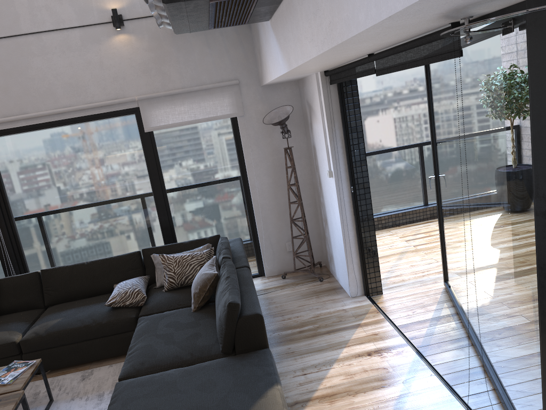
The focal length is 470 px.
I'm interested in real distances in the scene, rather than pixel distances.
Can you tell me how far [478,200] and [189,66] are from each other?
10.4 ft

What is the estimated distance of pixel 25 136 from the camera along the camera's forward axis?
475 cm

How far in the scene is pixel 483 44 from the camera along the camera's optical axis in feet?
7.42

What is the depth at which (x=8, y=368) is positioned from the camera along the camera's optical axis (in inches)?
131

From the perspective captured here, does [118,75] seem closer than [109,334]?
No

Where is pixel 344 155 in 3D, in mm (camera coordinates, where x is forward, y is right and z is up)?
(4135, 623, 495)

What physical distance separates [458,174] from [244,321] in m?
1.74

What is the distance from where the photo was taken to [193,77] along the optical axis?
15.7 ft

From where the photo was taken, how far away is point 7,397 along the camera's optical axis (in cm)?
296

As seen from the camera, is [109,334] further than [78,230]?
No

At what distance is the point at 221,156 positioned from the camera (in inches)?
199

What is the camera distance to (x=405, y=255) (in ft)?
17.5

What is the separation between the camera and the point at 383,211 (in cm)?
652

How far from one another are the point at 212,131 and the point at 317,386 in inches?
114

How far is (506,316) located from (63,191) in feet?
13.9

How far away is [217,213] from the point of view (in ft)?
17.0

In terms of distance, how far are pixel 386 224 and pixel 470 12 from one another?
4945mm

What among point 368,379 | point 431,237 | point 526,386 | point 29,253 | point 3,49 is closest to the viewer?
point 526,386

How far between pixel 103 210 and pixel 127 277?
2.91ft

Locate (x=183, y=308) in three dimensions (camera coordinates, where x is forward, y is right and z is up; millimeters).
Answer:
(3974, -755, -806)

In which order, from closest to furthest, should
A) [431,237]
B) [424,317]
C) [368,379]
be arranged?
[368,379]
[424,317]
[431,237]

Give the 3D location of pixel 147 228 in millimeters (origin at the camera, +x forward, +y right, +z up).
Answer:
(5105, -1356, -178)

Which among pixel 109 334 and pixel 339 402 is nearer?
pixel 339 402
